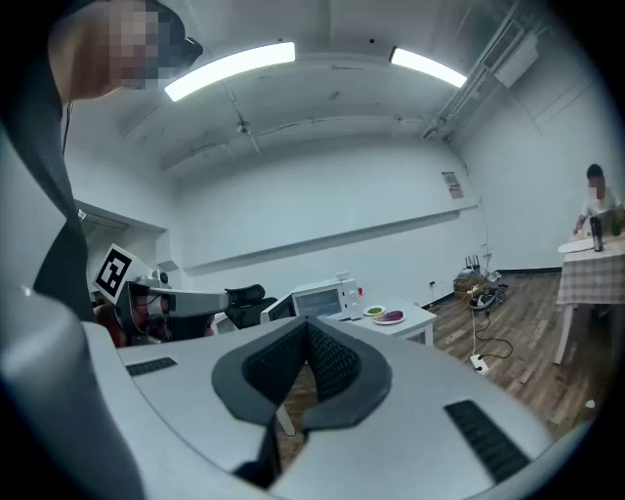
If I'm looking through this camera, how far away is the eggplant at pixel (390, 315)?
A: 0.50 meters
B: 0.35 meters
C: 0.25 meters
D: 0.71 meters
=> D: 0.71 meters
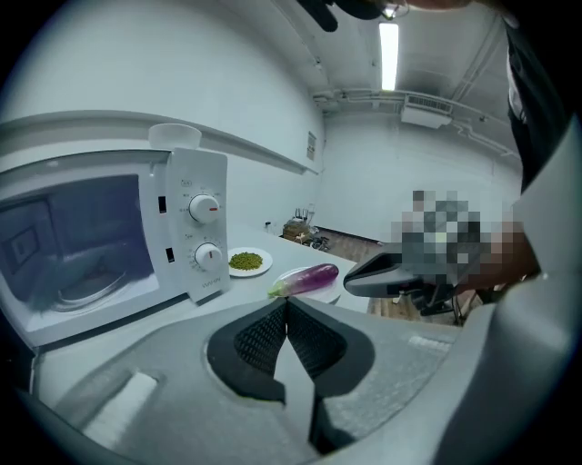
If I'm looking through this camera, how far away is the eggplant at pixel (305, 279)?
A: 0.74 meters
B: 0.17 meters
C: 0.45 meters
D: 0.28 meters
=> D: 0.28 meters
